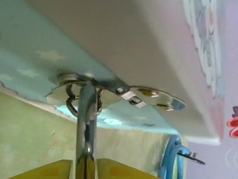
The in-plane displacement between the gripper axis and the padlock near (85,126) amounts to 0 cm to the right and 2 cm up.
